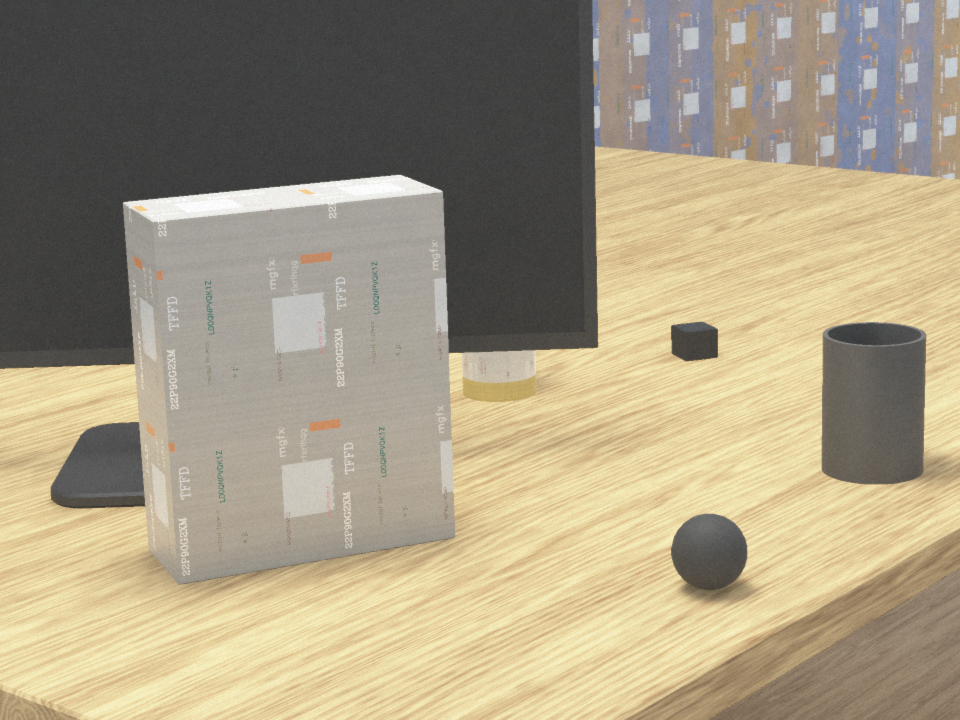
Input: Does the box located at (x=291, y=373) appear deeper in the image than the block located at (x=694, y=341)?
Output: nope
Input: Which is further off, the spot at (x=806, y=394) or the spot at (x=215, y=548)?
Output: the spot at (x=806, y=394)
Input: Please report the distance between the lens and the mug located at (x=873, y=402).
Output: 1.34 m
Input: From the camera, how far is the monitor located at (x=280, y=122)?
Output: 1.38 m
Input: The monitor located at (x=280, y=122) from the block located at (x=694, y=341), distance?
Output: 0.44 m
